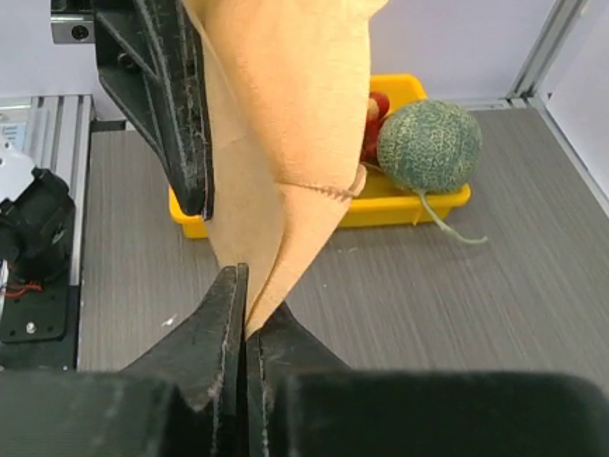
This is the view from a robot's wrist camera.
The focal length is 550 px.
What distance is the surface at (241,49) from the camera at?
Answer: approx. 11.7cm
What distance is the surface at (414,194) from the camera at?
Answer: approx. 71.8cm
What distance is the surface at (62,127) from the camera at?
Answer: approx. 77.6cm
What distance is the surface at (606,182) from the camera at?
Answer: approx. 83.0cm
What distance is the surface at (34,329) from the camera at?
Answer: approx. 57.7cm
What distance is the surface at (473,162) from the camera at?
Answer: approx. 65.3cm
